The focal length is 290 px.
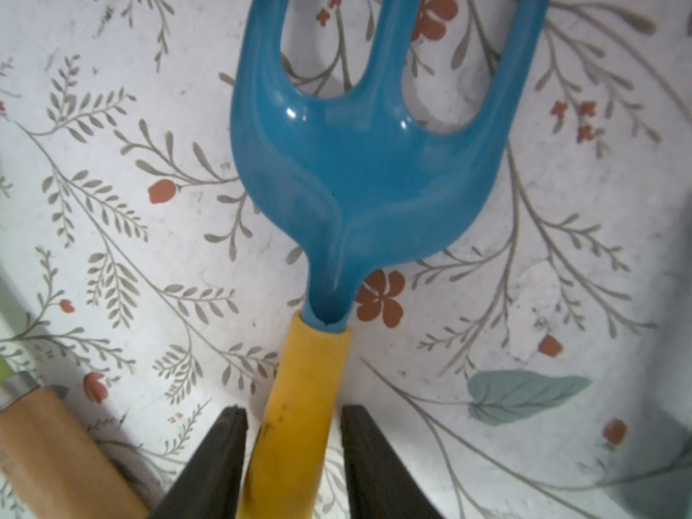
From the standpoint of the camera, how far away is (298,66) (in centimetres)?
8.2

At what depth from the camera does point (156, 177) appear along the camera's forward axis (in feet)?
0.286

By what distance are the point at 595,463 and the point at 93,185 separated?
17.4 centimetres

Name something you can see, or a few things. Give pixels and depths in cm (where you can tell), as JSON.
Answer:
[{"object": "blue rake", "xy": [355, 180]}, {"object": "floral table", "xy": [130, 134], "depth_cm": 8.6}]

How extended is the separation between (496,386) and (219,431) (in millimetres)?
79

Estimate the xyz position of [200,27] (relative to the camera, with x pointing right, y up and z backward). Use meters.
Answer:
(-0.044, 0.065, -0.081)

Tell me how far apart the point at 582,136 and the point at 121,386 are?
16.1cm

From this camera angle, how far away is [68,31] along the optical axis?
3.22 inches

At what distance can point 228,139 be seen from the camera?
0.278 feet

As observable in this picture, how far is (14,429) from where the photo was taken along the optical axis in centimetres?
8.1

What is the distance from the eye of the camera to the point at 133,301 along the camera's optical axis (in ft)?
0.305

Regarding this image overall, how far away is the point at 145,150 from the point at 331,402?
0.094 metres

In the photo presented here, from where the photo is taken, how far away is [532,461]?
0.309 feet

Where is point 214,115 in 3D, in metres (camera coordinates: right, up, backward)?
(-0.041, 0.042, -0.084)

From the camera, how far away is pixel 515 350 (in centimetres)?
9.0
